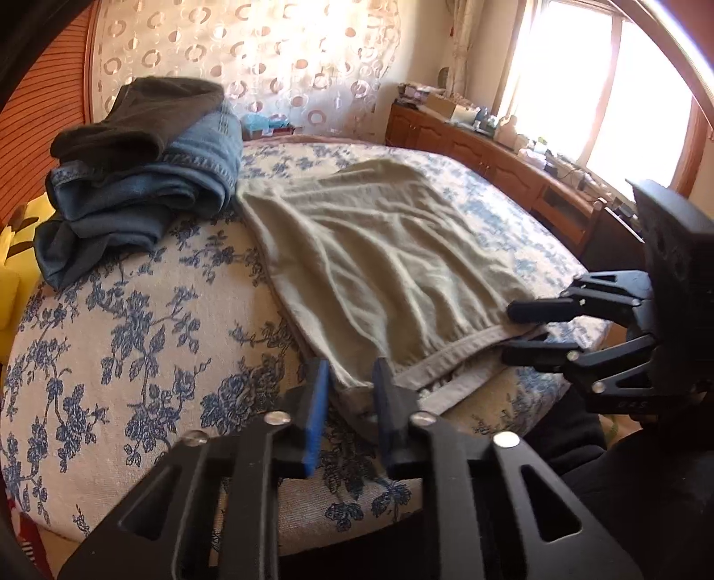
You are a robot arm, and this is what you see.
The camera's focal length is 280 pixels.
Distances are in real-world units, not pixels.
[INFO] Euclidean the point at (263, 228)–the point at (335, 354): 12 centimetres
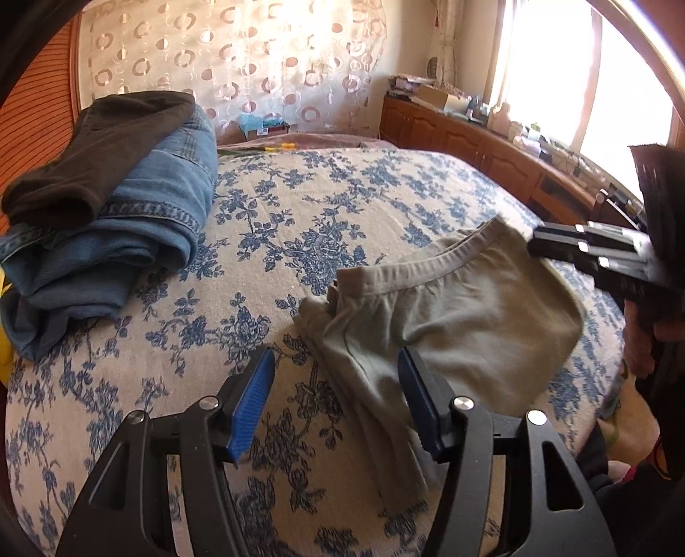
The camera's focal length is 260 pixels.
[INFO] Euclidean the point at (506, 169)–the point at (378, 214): 139 centimetres
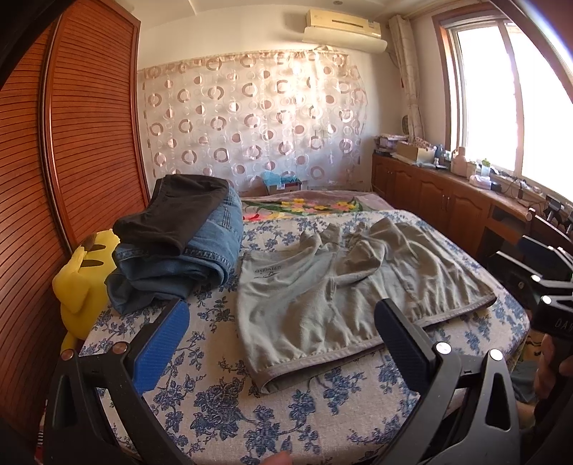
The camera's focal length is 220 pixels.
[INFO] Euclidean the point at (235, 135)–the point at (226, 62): 79 centimetres
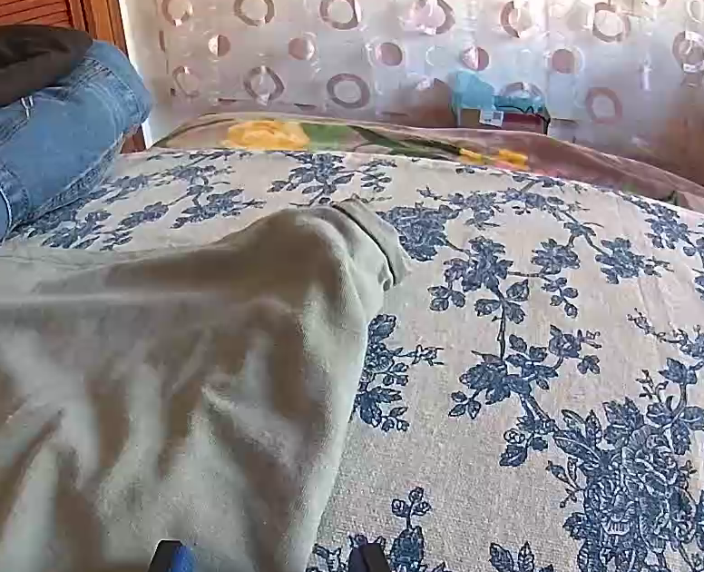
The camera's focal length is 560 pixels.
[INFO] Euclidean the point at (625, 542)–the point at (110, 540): 15 centimetres
